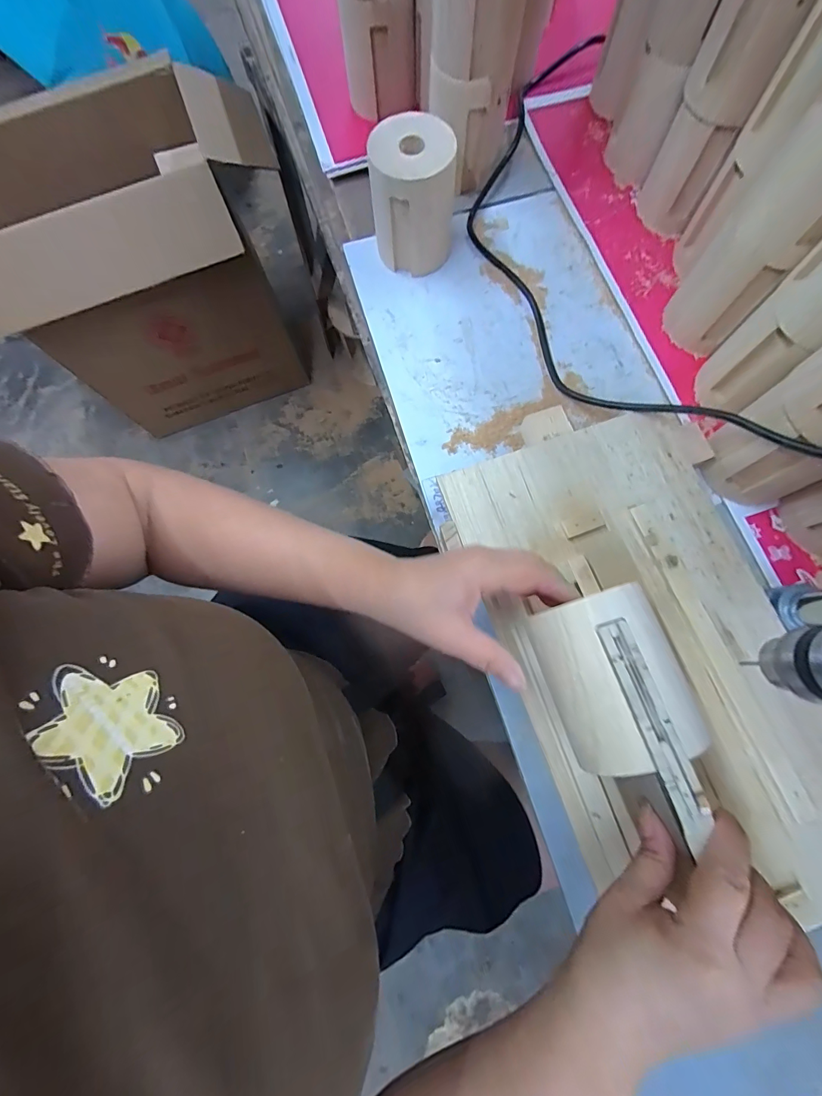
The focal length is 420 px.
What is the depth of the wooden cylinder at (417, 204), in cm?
42.1
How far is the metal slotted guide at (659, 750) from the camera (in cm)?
23.5
